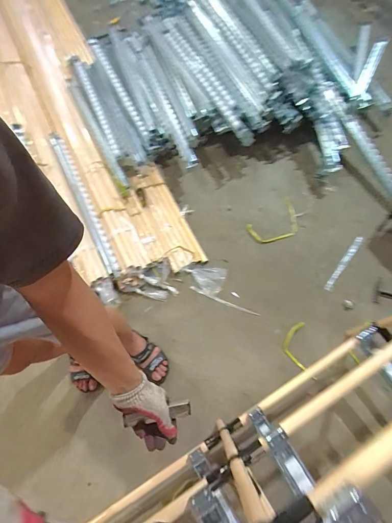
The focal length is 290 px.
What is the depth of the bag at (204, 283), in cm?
134.1
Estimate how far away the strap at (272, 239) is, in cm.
143.7
